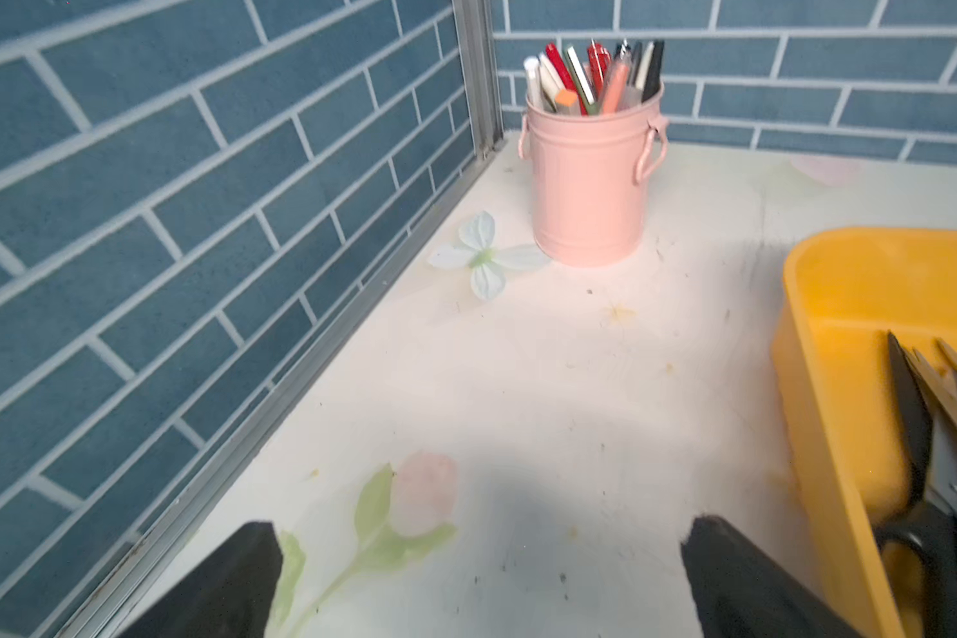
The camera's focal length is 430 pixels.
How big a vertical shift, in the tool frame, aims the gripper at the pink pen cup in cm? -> 1.3 centimeters up.
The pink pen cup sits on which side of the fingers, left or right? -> Right.
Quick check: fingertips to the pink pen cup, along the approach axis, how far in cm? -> 23.2 centimeters.
